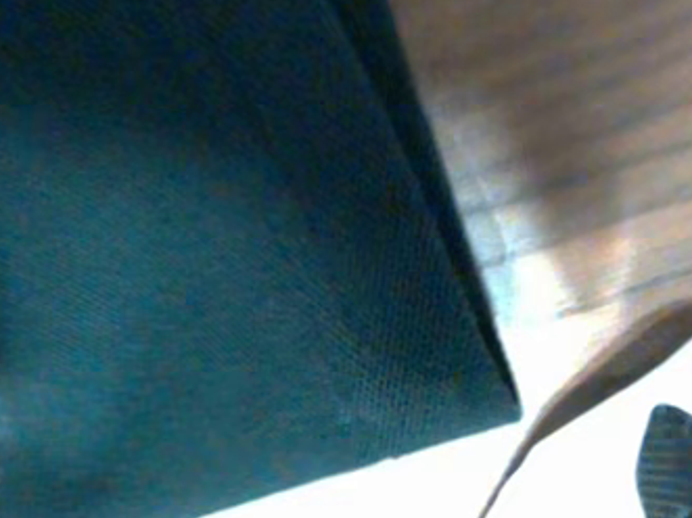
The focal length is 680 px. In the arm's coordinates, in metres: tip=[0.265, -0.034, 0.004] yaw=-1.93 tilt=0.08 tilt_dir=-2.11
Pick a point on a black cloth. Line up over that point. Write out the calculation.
Black cloth: pixel (49, 182)
Going straight down, the gripper lands at: (304, 375)
Error right in the image ≈ -0.035 m
Error up in the image ≈ 0.036 m
Image right, in the arm's axes = (cos(yaw), sin(yaw)) = (cos(-1.93), sin(-1.93)) = (-0.352, -0.936)
Image up, in the arm's axes = (-sin(yaw), cos(yaw)) = (0.936, -0.352)
Move = error right × image right + error up × image up = -0.035 × (-0.352, -0.936) + 0.036 × (0.936, -0.352) = (0.046, 0.020) m
New position = tip + move = (0.265, -0.034) + (0.046, 0.020) = (0.311, -0.014) m
Distance to move = √(0.046² + 0.020²) = 0.050 m
Lined up before the move (within 0.02 m)? 0.050 ≥ 0.02, so no
